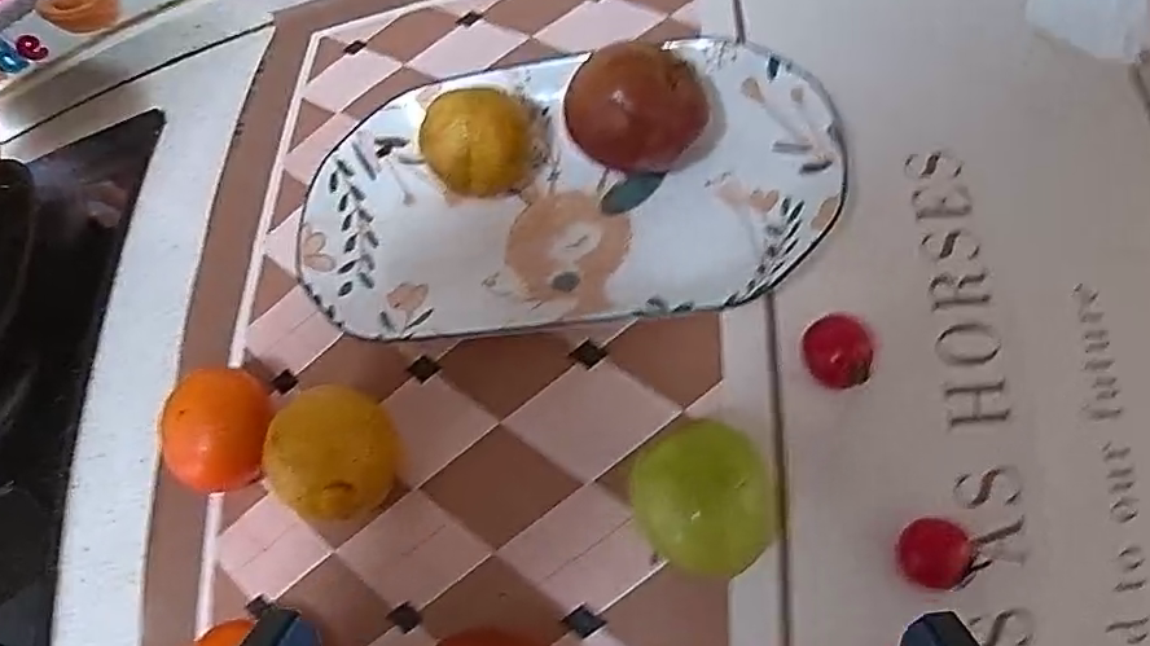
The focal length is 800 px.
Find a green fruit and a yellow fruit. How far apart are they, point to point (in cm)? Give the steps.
Green fruit: at (702, 490), depth ≈ 28.8 cm
Yellow fruit: at (328, 453), depth ≈ 32.3 cm
Offset across the image ≈ 15.2 cm
Depth offset = 32.3 − 28.8 = 3.5 cm
Straight-line distance = √(offset across the image² + depth offset²) = √(15.2² + 3.5²) = 15.6 cm
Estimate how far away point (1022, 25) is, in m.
0.375
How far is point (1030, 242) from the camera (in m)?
0.335
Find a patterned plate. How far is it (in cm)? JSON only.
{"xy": [595, 244], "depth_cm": 37.8}
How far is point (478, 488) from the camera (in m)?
0.360
